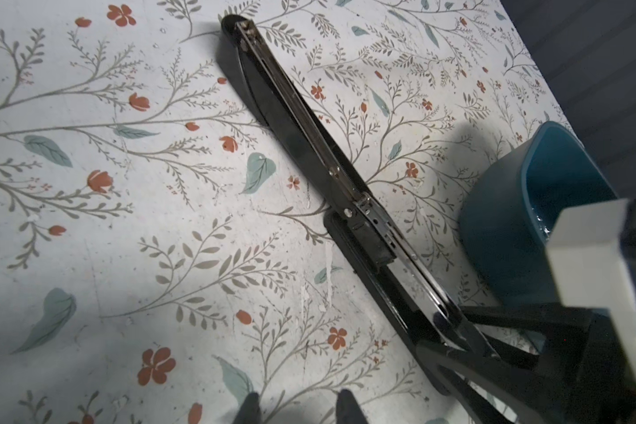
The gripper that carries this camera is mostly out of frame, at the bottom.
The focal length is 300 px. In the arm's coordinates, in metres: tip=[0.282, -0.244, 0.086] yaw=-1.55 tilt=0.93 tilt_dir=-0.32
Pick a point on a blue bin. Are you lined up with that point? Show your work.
Blue bin: at (547, 176)
Going straight down, the gripper lands at: (236, 392)
Offset right in the picture ≈ 0.311 m
Offset up in the picture ≈ 0.186 m
Picture right, in the arm's axes = (cos(yaw), sin(yaw)) = (cos(-1.55), sin(-1.55)) = (0.021, -1.000)
Picture up, in the arm's axes = (-sin(yaw), cos(yaw)) = (1.000, 0.021)
Move = offset right × picture right + offset up × picture up = 0.311 × (0.021, -1.000) + 0.186 × (1.000, 0.021) = (0.193, -0.307) m
Goal = tip + move = (0.282, -0.244) + (0.193, -0.307) = (0.475, -0.551) m
Length of the move = √(0.193² + (-0.307)²) = 0.363 m
Lined up (within 0.02 m)? 0.363 ≥ 0.02, so no
